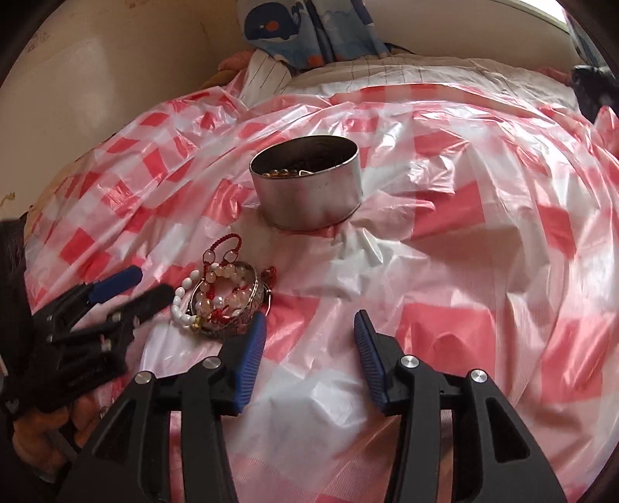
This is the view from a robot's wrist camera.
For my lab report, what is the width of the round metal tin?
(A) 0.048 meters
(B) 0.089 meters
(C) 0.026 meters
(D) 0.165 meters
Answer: B
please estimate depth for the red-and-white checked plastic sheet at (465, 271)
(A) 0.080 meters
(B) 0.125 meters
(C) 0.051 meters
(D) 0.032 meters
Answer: B
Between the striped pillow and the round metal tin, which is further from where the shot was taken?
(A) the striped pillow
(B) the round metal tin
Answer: A
